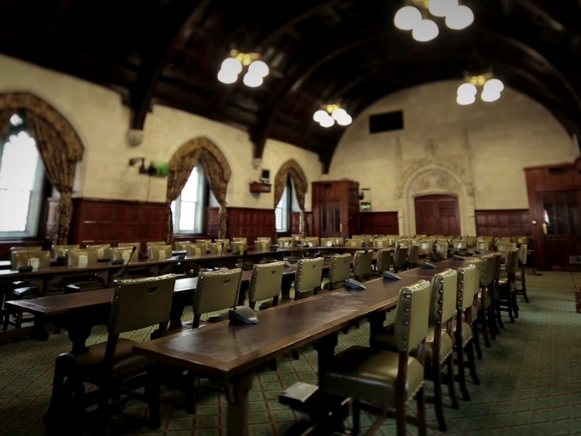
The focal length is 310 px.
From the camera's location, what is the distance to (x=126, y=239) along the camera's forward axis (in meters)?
8.47

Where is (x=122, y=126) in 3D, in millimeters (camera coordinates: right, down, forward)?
(-4460, -2459, 8506)

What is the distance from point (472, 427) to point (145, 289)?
7.47 ft

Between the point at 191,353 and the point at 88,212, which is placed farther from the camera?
the point at 88,212

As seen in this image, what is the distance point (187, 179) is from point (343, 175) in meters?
7.52

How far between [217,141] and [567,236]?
1193 centimetres

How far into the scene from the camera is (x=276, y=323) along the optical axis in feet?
5.85

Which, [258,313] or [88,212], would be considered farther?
[88,212]

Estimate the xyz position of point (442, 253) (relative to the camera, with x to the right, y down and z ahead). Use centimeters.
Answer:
(340, 80, 689)

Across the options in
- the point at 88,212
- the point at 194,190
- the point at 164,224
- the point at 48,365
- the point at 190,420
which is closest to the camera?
the point at 190,420

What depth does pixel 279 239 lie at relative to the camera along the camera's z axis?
9.54 meters

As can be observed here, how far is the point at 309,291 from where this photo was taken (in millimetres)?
4358

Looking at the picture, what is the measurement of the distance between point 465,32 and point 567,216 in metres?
6.73

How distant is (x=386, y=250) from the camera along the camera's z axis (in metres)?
4.87

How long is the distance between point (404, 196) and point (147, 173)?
10.0 m

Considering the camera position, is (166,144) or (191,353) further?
(166,144)

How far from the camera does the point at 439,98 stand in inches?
515

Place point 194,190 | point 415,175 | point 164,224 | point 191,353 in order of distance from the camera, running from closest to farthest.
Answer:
point 191,353 → point 164,224 → point 194,190 → point 415,175

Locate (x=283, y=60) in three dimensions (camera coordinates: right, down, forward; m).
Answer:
(-0.22, -5.09, 10.16)

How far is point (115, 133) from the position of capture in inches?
329

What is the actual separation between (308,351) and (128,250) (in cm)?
375

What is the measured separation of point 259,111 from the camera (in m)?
11.5

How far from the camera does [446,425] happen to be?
203cm
